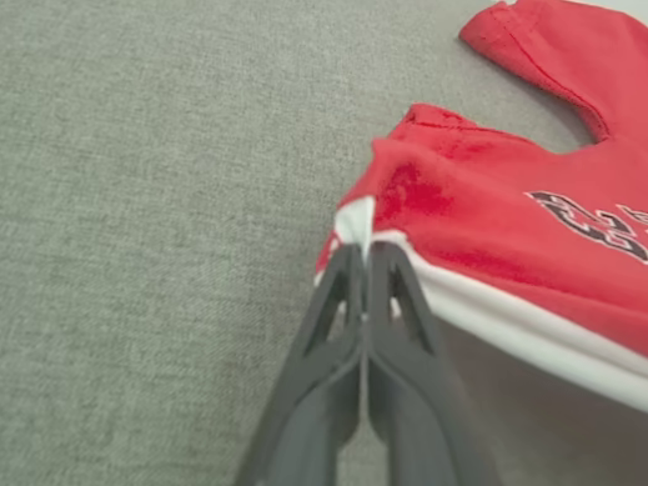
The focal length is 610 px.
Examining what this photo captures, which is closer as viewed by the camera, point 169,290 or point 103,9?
point 169,290

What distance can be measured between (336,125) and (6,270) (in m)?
0.122

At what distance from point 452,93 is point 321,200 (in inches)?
4.18

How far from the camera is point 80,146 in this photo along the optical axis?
18.7cm

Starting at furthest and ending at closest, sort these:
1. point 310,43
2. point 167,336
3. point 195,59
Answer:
point 310,43 → point 195,59 → point 167,336

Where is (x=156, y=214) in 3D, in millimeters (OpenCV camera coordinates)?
(-47, -8, 177)

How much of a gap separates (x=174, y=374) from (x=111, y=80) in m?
0.113

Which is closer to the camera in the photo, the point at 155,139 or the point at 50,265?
the point at 50,265

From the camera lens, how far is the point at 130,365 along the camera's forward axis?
148 millimetres

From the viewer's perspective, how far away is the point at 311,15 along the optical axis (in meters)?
0.286

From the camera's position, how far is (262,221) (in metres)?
0.186

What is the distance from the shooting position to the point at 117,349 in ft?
0.491

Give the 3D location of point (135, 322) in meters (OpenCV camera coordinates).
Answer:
(-0.047, 0.020, 0.155)

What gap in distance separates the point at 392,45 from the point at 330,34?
1.25 inches

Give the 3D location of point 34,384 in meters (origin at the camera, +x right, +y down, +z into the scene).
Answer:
(-0.065, 0.032, 0.140)

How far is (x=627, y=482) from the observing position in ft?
0.532

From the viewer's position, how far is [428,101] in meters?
0.257

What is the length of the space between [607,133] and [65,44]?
23.3cm

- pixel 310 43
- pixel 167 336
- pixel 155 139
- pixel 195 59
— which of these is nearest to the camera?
pixel 167 336

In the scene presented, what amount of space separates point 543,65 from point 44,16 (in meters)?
0.223

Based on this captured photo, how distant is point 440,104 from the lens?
25.9 cm

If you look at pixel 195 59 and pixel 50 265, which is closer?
pixel 50 265

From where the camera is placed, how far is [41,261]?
0.159m
